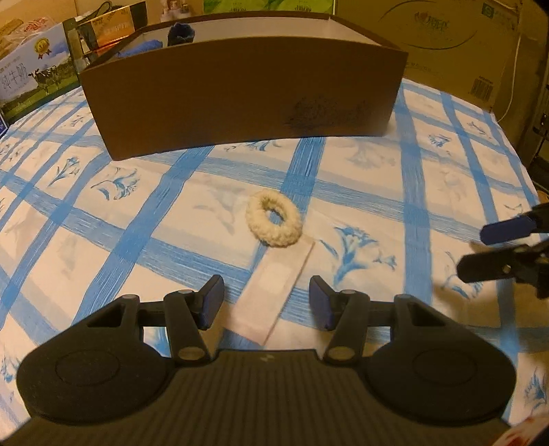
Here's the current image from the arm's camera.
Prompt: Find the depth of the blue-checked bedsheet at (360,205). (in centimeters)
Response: around 22.1 cm

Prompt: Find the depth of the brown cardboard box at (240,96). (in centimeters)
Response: around 23.0 cm

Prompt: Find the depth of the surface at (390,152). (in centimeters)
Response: around 27.1 cm

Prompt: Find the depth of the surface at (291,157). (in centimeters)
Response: around 25.8 cm

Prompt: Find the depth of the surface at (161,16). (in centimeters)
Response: around 39.3 cm

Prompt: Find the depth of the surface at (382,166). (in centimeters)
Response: around 25.5 cm

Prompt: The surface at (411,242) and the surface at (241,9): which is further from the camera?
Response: the surface at (241,9)

